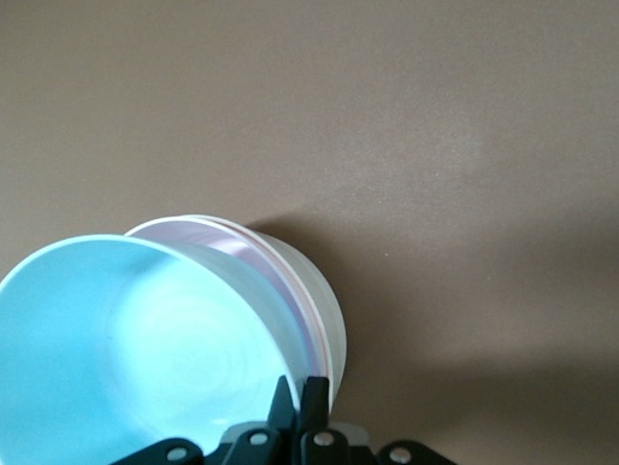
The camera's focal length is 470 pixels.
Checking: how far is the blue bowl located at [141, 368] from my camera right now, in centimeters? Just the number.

18.8

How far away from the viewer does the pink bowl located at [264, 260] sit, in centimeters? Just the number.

17.9

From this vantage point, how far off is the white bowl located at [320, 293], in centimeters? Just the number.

19.7

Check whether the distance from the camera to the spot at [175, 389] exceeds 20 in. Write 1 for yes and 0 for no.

0

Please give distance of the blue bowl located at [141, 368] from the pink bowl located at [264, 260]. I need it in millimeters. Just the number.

66

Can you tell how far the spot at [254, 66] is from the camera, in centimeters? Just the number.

23.5

